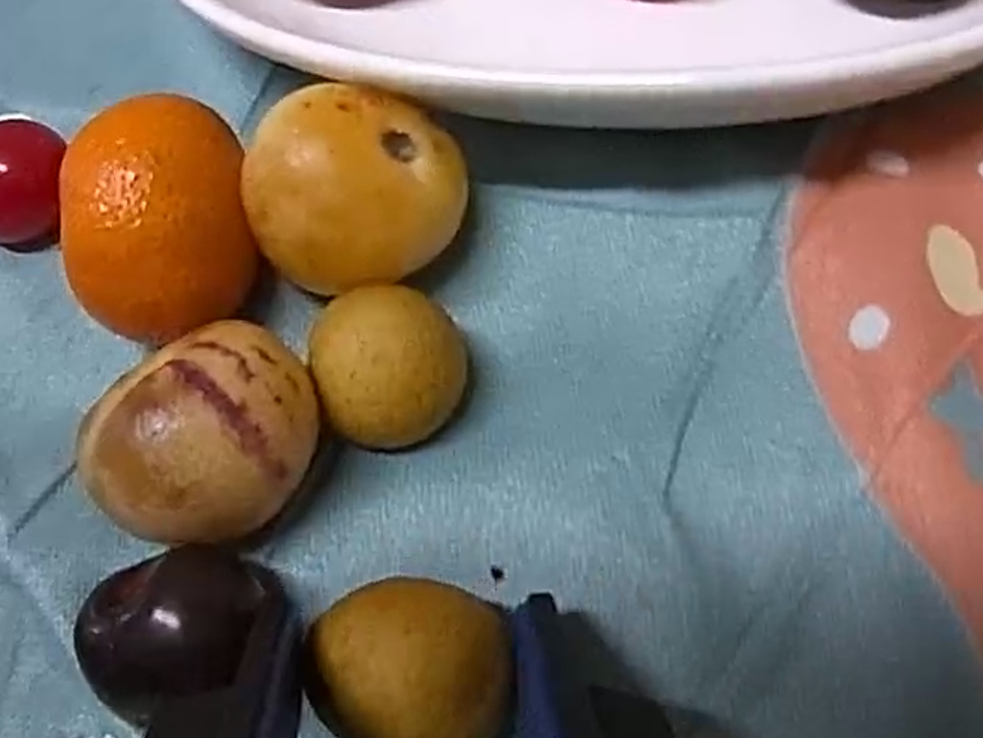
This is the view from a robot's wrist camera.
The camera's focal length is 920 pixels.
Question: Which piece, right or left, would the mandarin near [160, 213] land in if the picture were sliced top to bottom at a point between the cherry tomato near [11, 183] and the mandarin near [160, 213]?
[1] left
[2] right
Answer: [2] right

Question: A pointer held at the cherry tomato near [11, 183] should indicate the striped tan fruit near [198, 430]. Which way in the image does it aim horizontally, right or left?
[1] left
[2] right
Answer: [2] right

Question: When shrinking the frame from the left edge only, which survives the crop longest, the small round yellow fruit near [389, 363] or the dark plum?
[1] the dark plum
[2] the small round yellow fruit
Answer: [2] the small round yellow fruit

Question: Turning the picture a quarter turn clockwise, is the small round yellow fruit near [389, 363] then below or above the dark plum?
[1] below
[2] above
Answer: [1] below

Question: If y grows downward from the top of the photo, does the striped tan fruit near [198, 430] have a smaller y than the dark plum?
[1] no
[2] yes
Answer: [2] yes

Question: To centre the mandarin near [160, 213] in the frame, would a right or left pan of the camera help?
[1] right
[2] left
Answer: [2] left

